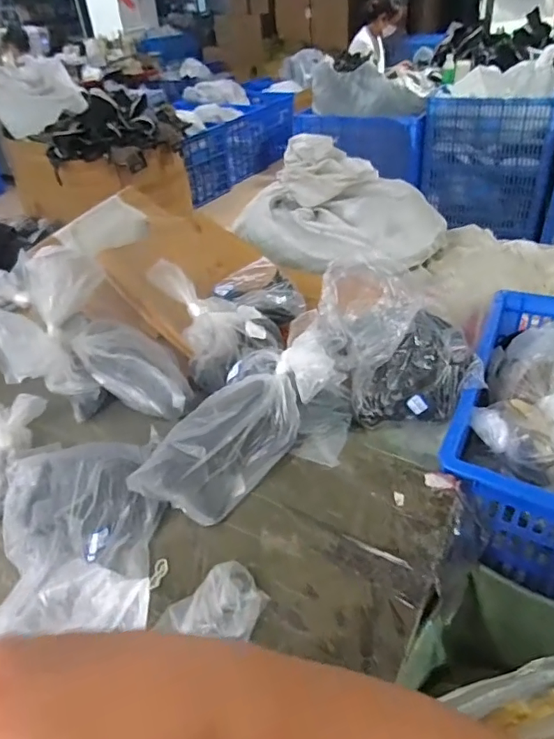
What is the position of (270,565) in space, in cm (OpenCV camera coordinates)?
(-0.7, 21.9, 57.0)

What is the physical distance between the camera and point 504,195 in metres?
2.292

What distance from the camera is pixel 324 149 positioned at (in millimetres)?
1218

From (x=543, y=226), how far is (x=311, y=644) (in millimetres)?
2343

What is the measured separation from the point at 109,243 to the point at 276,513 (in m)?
0.630

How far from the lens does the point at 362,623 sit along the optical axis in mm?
508

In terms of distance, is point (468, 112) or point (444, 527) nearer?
point (444, 527)

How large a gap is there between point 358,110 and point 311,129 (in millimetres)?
249

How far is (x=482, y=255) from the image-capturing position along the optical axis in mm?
1212

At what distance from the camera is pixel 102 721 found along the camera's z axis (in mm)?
186

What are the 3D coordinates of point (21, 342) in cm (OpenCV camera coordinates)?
(-32.9, -3.5, 65.8)

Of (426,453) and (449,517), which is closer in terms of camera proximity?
(449,517)

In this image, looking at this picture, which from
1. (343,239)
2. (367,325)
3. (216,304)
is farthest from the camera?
(343,239)

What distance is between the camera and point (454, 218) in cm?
248.7

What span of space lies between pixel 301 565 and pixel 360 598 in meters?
0.073

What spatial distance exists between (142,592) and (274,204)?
1064mm

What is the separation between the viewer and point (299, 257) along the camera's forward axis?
117.9cm

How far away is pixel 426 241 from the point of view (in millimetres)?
1182

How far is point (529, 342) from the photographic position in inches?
33.70

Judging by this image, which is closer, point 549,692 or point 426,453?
point 549,692

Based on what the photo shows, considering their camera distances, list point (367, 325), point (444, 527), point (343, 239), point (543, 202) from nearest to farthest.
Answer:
point (444, 527) < point (367, 325) < point (343, 239) < point (543, 202)

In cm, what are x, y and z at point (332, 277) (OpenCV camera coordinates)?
(7.9, -13.3, 71.7)

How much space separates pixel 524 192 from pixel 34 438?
2.282 metres
